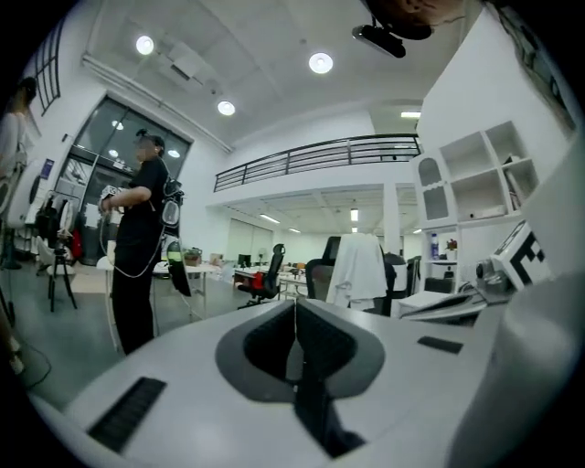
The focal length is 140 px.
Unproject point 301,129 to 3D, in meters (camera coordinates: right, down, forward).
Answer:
(0.228, -3.206, 3.623)

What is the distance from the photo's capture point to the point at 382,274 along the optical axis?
621 mm

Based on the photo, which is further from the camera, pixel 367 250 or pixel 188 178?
pixel 188 178

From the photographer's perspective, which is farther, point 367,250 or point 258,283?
point 258,283

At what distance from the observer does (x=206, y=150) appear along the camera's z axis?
401.2cm

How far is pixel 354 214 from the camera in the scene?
164.50 inches

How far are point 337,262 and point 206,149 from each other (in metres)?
5.688

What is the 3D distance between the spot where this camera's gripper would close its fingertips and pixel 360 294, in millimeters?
645

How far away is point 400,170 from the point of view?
2.273 metres

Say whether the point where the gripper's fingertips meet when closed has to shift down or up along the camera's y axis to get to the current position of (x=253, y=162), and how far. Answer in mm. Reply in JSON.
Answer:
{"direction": "up", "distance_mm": 2344}

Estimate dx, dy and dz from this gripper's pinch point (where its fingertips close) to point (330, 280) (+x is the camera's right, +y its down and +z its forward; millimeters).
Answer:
(190, 196, 600)

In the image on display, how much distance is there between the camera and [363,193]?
3.363 metres

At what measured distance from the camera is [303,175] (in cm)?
311.4

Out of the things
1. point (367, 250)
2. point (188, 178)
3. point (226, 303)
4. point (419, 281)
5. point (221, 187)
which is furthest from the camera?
point (221, 187)

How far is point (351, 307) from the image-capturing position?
625 mm

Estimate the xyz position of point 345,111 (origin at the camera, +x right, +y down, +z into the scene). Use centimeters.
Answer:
(154.6, -371.2, 319.3)

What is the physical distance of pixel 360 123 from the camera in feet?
9.774

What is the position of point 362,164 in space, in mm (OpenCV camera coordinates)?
(1478, -1488, 2611)

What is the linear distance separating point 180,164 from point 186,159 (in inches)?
11.07

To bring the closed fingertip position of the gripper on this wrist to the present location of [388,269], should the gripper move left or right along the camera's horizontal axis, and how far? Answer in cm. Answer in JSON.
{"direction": "right", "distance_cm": 54.5}

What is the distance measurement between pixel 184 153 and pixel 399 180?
6.157 metres

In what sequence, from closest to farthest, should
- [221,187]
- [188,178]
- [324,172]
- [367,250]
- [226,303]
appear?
[367,250]
[226,303]
[324,172]
[188,178]
[221,187]

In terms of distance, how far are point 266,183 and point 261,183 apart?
0.154 metres

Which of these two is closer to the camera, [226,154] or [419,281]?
[419,281]

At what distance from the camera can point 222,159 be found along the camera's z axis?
470.3 cm

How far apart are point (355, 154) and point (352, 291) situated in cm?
340.0

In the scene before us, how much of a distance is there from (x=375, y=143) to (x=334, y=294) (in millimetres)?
3744
